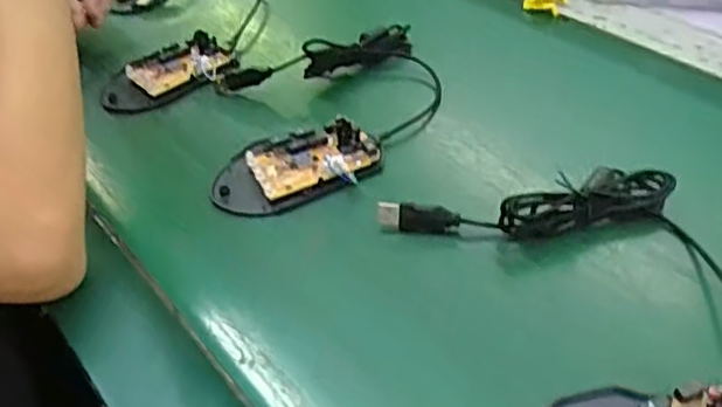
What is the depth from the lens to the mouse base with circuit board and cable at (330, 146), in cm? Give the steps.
Edge pixels: (394, 25), (266, 216)
Actual span across the line of sight: about 15.8 cm
Span in pixels = sqrt((394 - 266)^2 + (216 - 25)^2) = 230 px
Focal length: about 730 px
Distance from the camera = focal length * actual span / span in pixels = 730 * 15.8 / 230 = 50.1 cm
